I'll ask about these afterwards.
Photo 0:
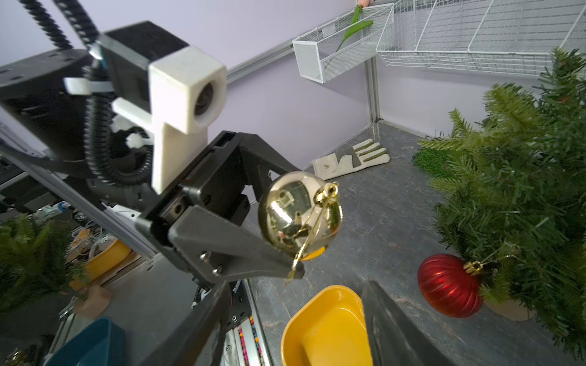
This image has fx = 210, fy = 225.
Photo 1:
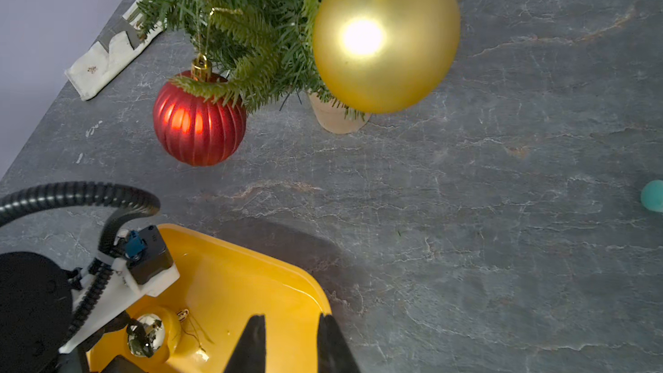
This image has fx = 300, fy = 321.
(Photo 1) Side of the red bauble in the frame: left.
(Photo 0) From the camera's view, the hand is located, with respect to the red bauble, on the left.
